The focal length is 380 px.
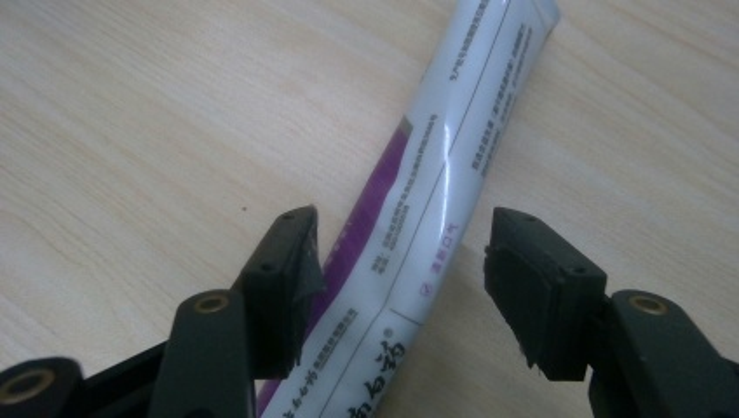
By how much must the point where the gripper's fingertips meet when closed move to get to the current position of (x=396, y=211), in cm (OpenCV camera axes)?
(0.0, -0.6, 0.3)

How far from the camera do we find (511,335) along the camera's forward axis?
0.127 m

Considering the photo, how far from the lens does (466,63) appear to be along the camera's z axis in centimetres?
11.9

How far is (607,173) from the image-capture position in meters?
0.136

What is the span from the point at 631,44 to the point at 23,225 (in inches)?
9.53

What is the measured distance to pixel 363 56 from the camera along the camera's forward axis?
0.488 feet

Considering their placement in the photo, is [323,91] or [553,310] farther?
[323,91]

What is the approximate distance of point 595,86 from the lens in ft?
0.466

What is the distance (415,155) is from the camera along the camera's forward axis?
0.118m

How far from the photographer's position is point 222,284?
135 mm

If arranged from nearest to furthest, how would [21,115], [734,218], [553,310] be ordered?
[553,310], [734,218], [21,115]

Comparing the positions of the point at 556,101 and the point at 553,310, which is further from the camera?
the point at 556,101

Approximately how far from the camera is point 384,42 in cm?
14.9

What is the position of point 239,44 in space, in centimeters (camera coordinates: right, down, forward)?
(-5.2, -6.6, 15.2)

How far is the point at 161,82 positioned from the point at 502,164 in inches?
5.39

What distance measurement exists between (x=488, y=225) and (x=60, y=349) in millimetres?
158

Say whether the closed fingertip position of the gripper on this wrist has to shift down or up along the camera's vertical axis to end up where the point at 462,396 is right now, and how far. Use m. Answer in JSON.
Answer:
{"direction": "down", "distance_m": 0.055}

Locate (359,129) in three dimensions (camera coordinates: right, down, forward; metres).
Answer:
(-0.003, -0.030, 0.143)

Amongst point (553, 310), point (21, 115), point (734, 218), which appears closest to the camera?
point (553, 310)

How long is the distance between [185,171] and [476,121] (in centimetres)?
10.7

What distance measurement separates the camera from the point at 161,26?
0.510 feet

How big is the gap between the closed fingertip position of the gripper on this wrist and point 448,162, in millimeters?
25

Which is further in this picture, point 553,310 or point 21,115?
point 21,115

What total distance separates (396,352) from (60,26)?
7.39 inches

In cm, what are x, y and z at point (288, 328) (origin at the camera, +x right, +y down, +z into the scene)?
(-1.5, 2.3, 7.2)

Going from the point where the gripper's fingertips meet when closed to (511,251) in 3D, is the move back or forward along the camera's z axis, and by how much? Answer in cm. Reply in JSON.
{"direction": "back", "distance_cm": 2.7}
